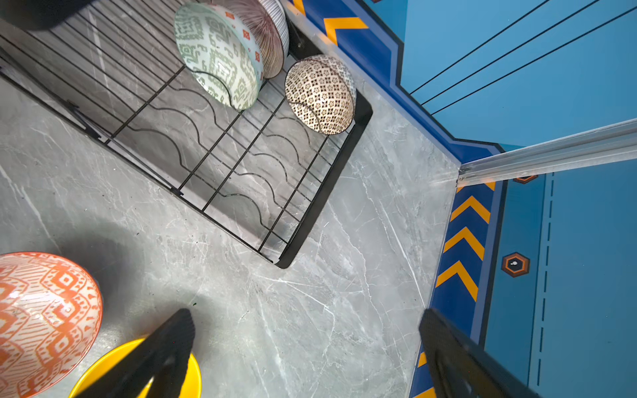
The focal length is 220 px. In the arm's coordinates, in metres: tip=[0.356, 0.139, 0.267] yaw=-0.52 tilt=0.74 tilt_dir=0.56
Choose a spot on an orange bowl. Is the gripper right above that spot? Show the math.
Orange bowl: pixel (45, 320)
Where the gripper would land: (238, 259)
Gap right in the image ~ -0.190 m
Gap up in the image ~ -0.049 m
Image right, in the arm's axes = (cos(yaw), sin(yaw)) = (cos(-0.52), sin(-0.52)) = (0.868, -0.497)
Image up, in the arm's axes = (-sin(yaw), cos(yaw)) = (0.497, 0.868)
Move = gap right * image right + gap up * image up = -0.190 * (0.868, -0.497) + (-0.049) * (0.497, 0.868) = (-0.189, 0.052) m
New position = tip + move = (0.356, 0.139) + (-0.189, 0.052) = (0.167, 0.191) m
Distance to move = sqrt((-0.189)**2 + 0.052**2) = 0.196 m
Lined up (within 0.02 m)? 0.196 >= 0.02, so no
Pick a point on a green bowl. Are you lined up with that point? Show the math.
Green bowl: pixel (221, 55)
Where the gripper would land: (238, 259)
Gap right in the image ~ -0.041 m
Gap up in the image ~ 0.267 m
Image right, in the arm's axes = (cos(yaw), sin(yaw)) = (cos(-0.52), sin(-0.52)) = (0.868, -0.497)
Image up, in the arm's axes = (-sin(yaw), cos(yaw)) = (0.497, 0.868)
Move = gap right * image right + gap up * image up = -0.041 * (0.868, -0.497) + 0.267 * (0.497, 0.868) = (0.097, 0.252) m
New position = tip + move = (0.356, 0.139) + (0.097, 0.252) = (0.453, 0.391) m
Distance to move = sqrt(0.097**2 + 0.252**2) = 0.270 m
Lined up (within 0.02 m)? 0.270 >= 0.02, so no
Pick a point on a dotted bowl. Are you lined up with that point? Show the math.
Dotted bowl: pixel (320, 96)
Where the gripper would land: (238, 259)
Gap right in the image ~ 0.092 m
Gap up in the image ~ 0.214 m
Image right, in the arm's axes = (cos(yaw), sin(yaw)) = (cos(-0.52), sin(-0.52)) = (0.868, -0.497)
Image up, in the arm's axes = (-sin(yaw), cos(yaw)) = (0.497, 0.868)
Move = gap right * image right + gap up * image up = 0.092 * (0.868, -0.497) + 0.214 * (0.497, 0.868) = (0.186, 0.140) m
New position = tip + move = (0.356, 0.139) + (0.186, 0.140) = (0.542, 0.279) m
Distance to move = sqrt(0.186**2 + 0.140**2) = 0.233 m
Lined up (within 0.02 m)? 0.233 >= 0.02, so no
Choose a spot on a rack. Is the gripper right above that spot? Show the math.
Rack: pixel (325, 192)
Where the gripper would land: (238, 259)
Gap right in the image ~ 0.112 m
Gap up in the image ~ 0.090 m
Image right, in the arm's axes = (cos(yaw), sin(yaw)) = (cos(-0.52), sin(-0.52)) = (0.868, -0.497)
Image up, in the arm's axes = (-sin(yaw), cos(yaw)) = (0.497, 0.868)
Move = gap right * image right + gap up * image up = 0.112 * (0.868, -0.497) + 0.090 * (0.497, 0.868) = (0.142, 0.022) m
New position = tip + move = (0.356, 0.139) + (0.142, 0.022) = (0.498, 0.161) m
Distance to move = sqrt(0.142**2 + 0.022**2) = 0.144 m
Lined up (within 0.02 m)? 0.144 >= 0.02, so no
